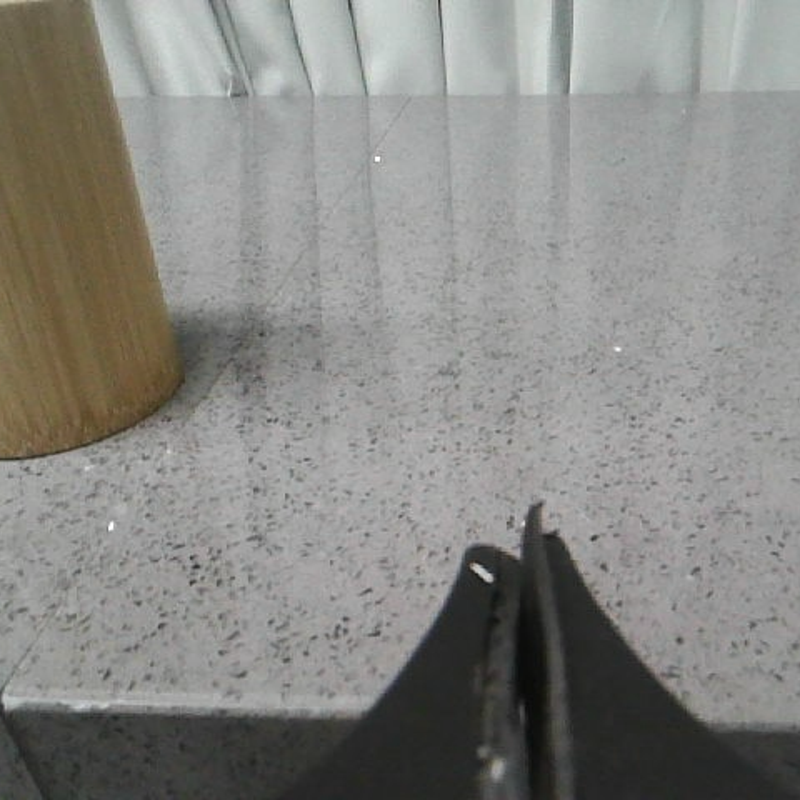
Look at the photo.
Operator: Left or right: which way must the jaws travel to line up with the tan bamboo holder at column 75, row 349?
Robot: left
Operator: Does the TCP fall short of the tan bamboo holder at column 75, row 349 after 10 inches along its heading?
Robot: no
